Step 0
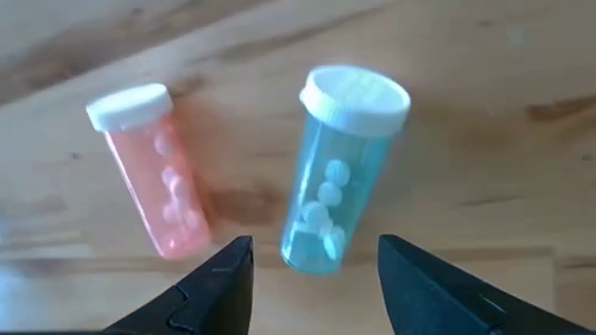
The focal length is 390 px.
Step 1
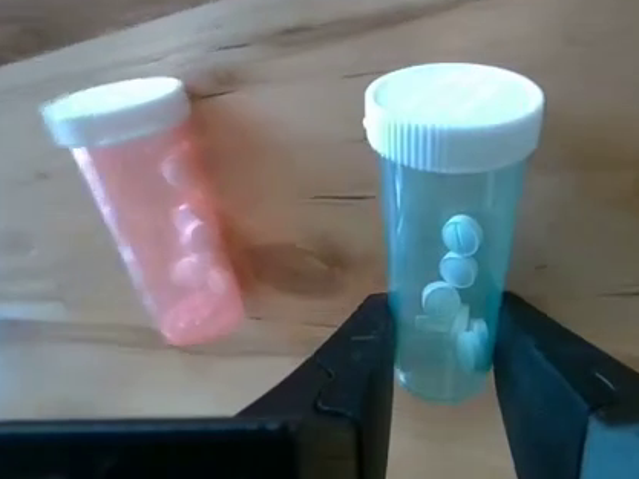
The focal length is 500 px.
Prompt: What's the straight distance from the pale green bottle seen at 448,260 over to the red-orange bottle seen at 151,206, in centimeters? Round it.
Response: 8 cm.

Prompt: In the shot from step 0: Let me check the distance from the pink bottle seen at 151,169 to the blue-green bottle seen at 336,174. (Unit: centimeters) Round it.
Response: 7 cm.

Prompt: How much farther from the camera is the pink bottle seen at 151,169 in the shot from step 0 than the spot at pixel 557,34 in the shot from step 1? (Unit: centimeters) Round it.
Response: 7 cm.

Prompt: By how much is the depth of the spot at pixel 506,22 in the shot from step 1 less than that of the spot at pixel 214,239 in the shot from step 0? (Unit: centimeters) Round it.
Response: 9 cm.

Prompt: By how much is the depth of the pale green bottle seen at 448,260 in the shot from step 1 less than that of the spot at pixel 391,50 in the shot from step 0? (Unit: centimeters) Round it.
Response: 2 cm.

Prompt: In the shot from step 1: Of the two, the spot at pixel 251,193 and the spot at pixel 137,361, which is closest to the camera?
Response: The spot at pixel 251,193.

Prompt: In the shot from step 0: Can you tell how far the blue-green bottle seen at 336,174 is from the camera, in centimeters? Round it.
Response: 11 cm.

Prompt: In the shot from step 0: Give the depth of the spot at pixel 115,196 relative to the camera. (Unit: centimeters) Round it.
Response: 17 cm.

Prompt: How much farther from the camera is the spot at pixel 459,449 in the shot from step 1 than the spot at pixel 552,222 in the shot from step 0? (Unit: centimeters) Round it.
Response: 3 cm.

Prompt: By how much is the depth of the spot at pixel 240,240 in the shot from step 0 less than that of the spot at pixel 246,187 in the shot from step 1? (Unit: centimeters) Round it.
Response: 2 cm.

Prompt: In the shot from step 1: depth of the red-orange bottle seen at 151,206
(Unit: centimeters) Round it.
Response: 13 cm.

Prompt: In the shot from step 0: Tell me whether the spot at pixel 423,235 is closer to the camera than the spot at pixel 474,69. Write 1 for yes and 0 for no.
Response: 0

